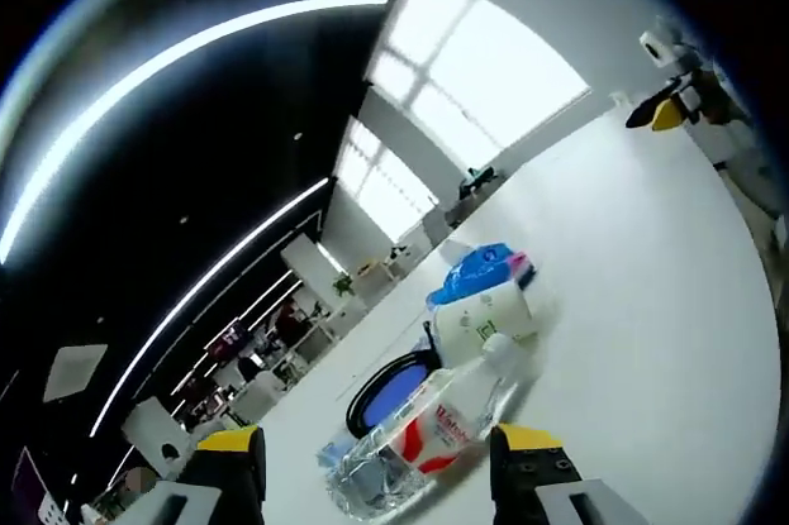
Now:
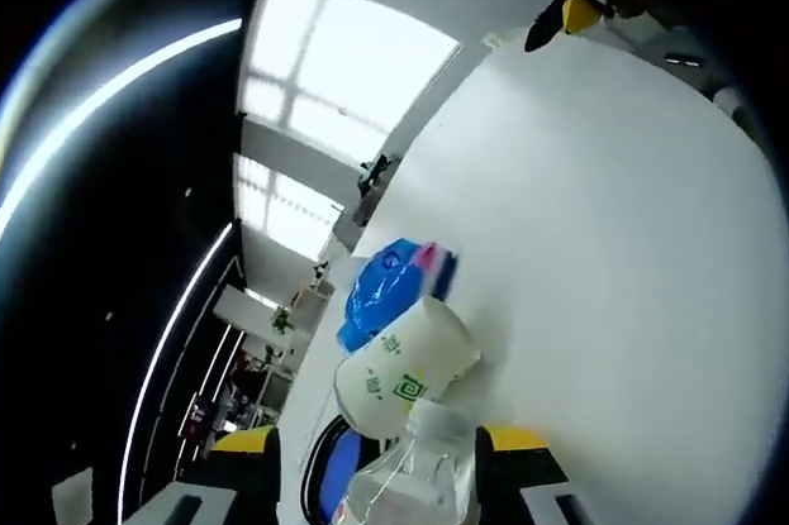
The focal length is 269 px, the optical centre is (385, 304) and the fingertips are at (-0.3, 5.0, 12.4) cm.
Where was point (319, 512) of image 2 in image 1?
[361, 424]
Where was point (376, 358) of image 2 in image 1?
[473, 305]
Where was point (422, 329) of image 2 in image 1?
[508, 297]
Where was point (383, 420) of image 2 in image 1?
[461, 348]
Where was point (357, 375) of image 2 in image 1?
[454, 314]
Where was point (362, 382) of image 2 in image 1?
[457, 318]
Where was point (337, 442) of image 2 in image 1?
[394, 377]
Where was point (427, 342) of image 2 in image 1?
[508, 306]
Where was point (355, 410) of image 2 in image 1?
[444, 336]
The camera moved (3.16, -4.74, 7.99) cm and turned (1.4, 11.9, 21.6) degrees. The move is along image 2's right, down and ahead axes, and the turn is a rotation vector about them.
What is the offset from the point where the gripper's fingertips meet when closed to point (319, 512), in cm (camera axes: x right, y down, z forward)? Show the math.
Same point in image 1: (361, 424)
Lens distortion: too large to triangulate
Depth ~ 19.8 cm
Right of the camera ~ -6.4 cm
Down from the camera ~ 20.4 cm
From the fingertips = (right, down, depth) - fingertips = (-6.4, 20.4, 19.8) - (-0.3, 5.0, 12.4) = (-6.1, 15.4, 7.4) cm
Is that point where the fingertips would close? no
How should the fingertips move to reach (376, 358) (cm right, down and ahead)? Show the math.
Same point in image 1: (473, 305)
Lens distortion: small
Corrected for the turn = (473, 305) rotated by (-1.4, -11.9, -21.6) degrees = (411, 290)
Shift in y = 290 - 358 = -68 px
Pixels from centre = 290 - 304 = -14 px
Depth = (focal length * move down - pixels from centre * move ahead) / shift = (269 * (-4.74) - (-14) * 7.99) / (-68) = (-1275.06 - (-111.86)) / (-68) = -1163.2 / (-68) = 17.1 cm
Right of the camera = (x - centre x) * depth / focal length = (376 - 385) * 17.1 / 269 = -0.6 cm
Down from the camera = (y - centre y) * depth / focal length = (358 - 304) * 17.1 / 269 = 3.4 cm
From the fingertips = (right, down, depth) - fingertips = (-0.6, 3.4, 17.1) - (-0.3, 5.0, 12.4) = (-0.3, -1.6, 4.7) cm
Is that point where the fingertips would close? no
